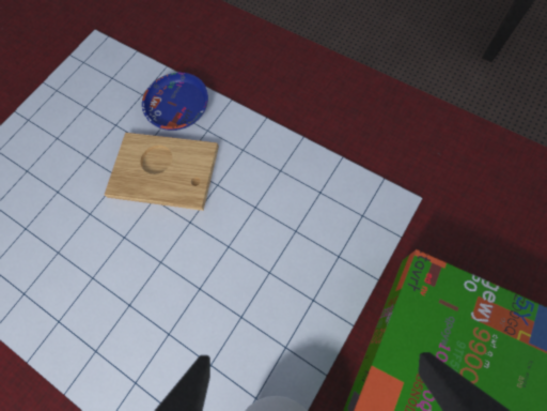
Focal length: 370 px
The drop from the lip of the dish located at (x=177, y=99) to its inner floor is 0.9cm.
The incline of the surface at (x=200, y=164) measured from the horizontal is 0°.
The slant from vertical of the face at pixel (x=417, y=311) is 90°.
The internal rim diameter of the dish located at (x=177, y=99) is 6.9cm.
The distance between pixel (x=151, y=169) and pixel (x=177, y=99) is 9.0cm.
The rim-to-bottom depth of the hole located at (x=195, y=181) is 0.5cm.
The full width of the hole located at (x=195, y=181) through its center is 1.0cm.
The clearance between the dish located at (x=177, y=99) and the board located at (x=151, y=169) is 0.8cm.
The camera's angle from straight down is 21°.
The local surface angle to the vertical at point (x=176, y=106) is 90°.
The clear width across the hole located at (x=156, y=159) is 3.4cm.
